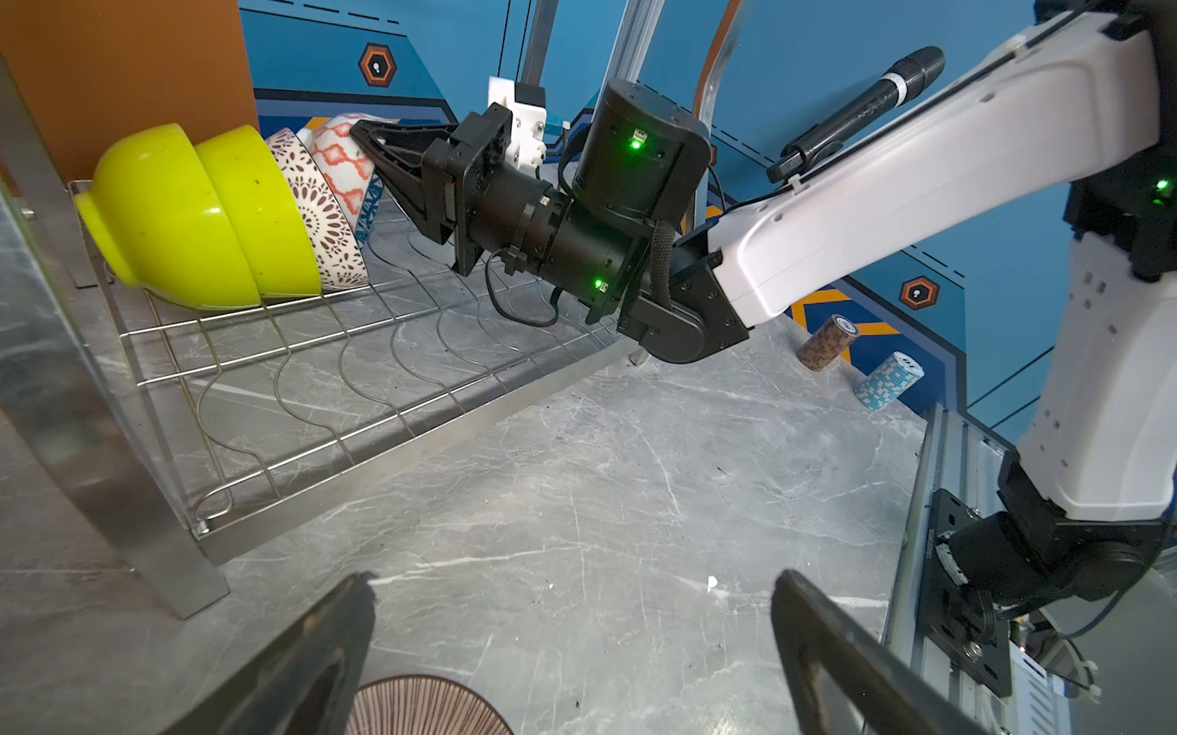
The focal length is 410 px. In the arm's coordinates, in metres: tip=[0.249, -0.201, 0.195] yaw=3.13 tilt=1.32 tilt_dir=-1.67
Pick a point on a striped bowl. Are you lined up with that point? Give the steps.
Striped bowl: pixel (428, 707)
Going straight down, the gripper lands at: (482, 709)
Offset right in the picture ~ -0.022 m
Offset up in the picture ~ 0.001 m
Picture right, in the arm's axes = (cos(yaw), sin(yaw)) = (cos(3.13), sin(3.13)) = (-1.000, 0.012)
Picture up, in the arm's axes = (-sin(yaw), cos(yaw)) = (-0.012, -1.000)
Move = offset right * picture right + offset up * picture up = -0.022 * (-1.000, 0.012) + 0.001 * (-0.012, -1.000) = (0.022, -0.001) m
Goal = tip + move = (0.249, -0.201) + (0.022, -0.001) = (0.271, -0.202) m
Distance to move = sqrt(0.022**2 + (-0.001)**2) = 0.022 m
Lined up (within 0.02 m)? 0.022 >= 0.02, so no
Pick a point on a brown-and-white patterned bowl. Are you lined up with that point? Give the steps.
Brown-and-white patterned bowl: pixel (319, 215)
Going straight down, the gripper lands at: (482, 709)
Offset right in the picture ~ -0.157 m
Offset up in the picture ~ 0.228 m
Picture right, in the arm's axes = (cos(yaw), sin(yaw)) = (cos(3.13), sin(3.13)) = (-1.000, 0.012)
Picture up, in the arm's axes = (-sin(yaw), cos(yaw)) = (-0.012, -1.000)
Move = offset right * picture right + offset up * picture up = -0.157 * (-1.000, 0.012) + 0.228 * (-0.012, -1.000) = (0.154, -0.230) m
Goal = tip + move = (0.249, -0.201) + (0.154, -0.230) = (0.403, -0.431) m
Distance to move = sqrt(0.154**2 + (-0.230)**2) = 0.277 m
Lined up (within 0.02 m)? 0.277 >= 0.02, so no
